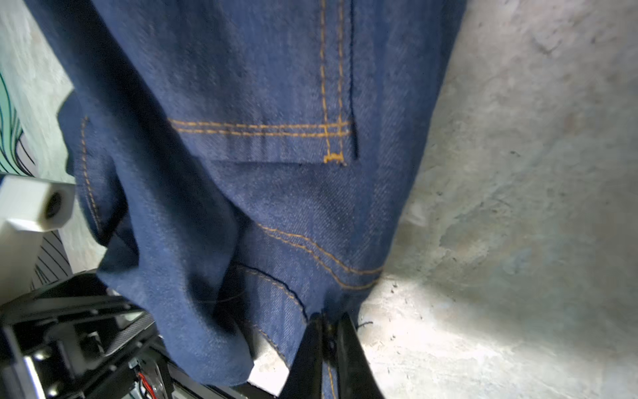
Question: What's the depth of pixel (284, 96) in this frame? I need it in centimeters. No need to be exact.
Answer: 8 cm.

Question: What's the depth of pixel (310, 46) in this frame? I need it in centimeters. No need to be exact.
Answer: 8 cm.

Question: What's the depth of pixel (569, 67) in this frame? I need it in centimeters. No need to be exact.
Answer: 7 cm.

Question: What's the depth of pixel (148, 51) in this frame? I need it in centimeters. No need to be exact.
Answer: 8 cm.

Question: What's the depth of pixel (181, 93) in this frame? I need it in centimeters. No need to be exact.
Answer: 8 cm.

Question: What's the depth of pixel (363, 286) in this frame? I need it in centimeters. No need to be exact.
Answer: 11 cm.

